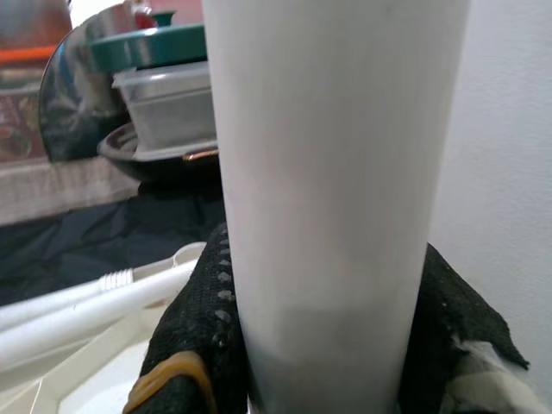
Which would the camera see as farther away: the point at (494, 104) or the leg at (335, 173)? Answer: The farther one is the point at (494, 104).
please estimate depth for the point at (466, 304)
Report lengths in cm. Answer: Looks like 6.1 cm.
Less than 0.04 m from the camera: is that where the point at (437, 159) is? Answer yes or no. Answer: No.
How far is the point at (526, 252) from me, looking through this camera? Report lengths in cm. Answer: 24.6 cm.
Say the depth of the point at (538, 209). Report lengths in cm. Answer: I'd estimate 23.0 cm.
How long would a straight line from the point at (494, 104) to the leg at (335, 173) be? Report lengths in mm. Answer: Somewhere around 246 mm.
